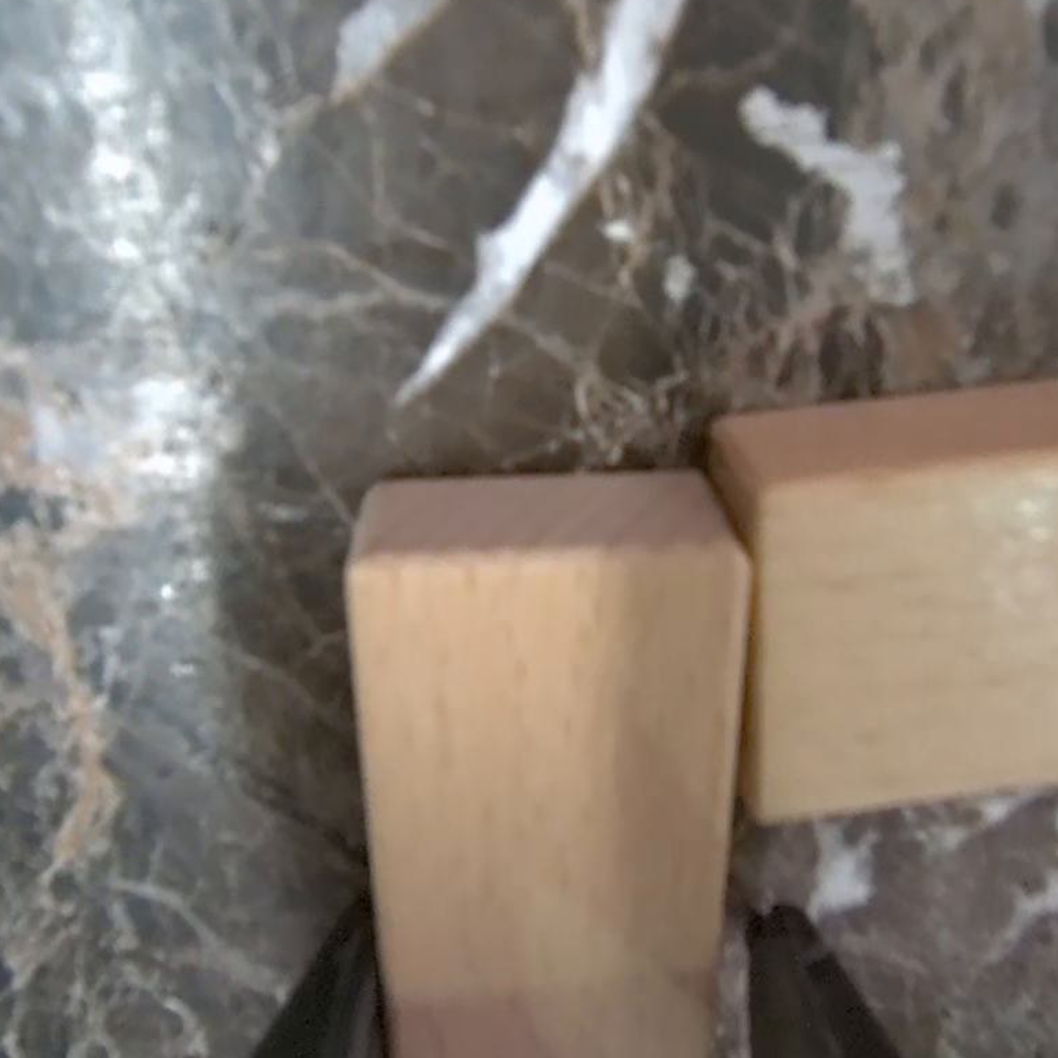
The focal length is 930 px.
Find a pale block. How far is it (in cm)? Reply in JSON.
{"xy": [547, 601], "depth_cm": 6.8}
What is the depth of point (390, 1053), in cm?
8.7
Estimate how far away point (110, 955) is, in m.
0.094
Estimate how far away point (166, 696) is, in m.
0.084
